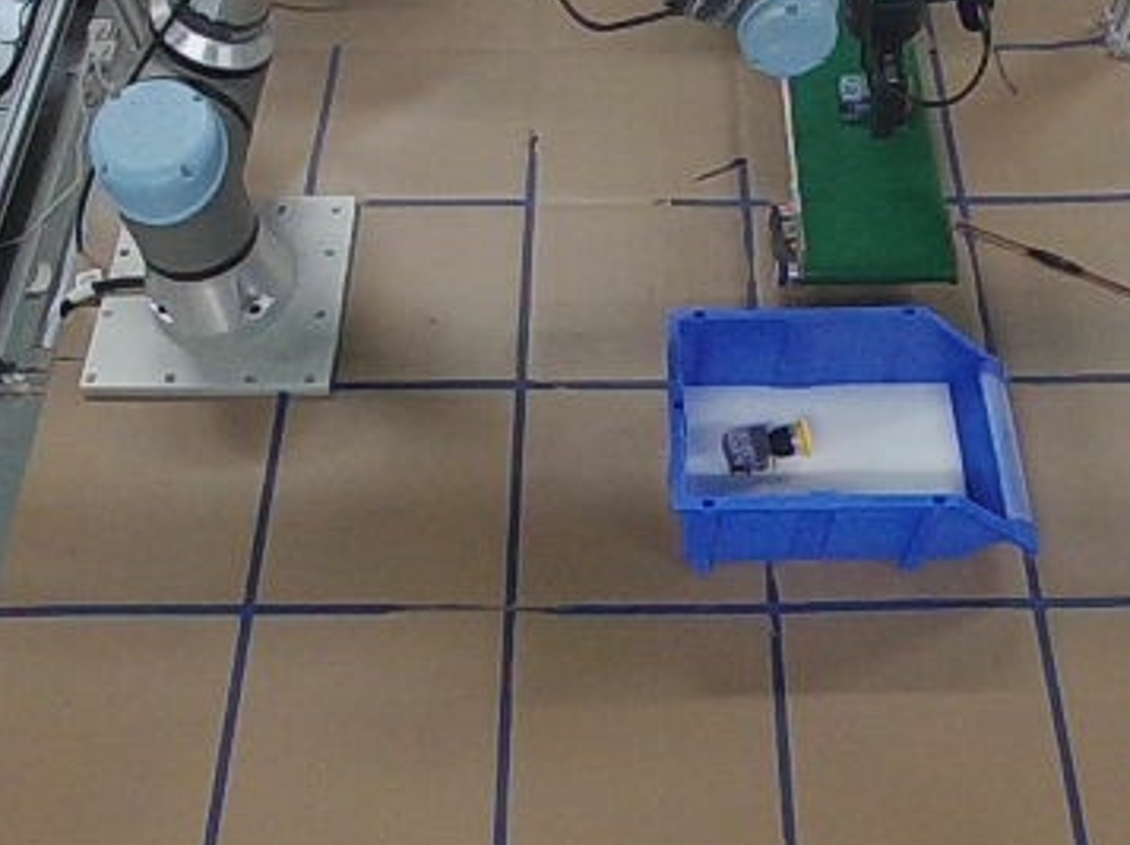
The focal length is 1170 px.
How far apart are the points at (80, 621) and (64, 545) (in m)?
0.082
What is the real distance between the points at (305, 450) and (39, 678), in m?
0.307
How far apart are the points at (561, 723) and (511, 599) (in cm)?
12.3
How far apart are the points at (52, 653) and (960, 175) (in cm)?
104.6
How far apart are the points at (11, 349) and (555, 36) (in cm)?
132.9
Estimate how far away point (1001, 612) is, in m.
1.056
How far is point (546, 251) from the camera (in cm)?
126.6
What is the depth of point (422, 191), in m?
1.313
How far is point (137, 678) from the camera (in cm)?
103.3
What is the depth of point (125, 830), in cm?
97.0
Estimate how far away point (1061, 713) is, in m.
1.008
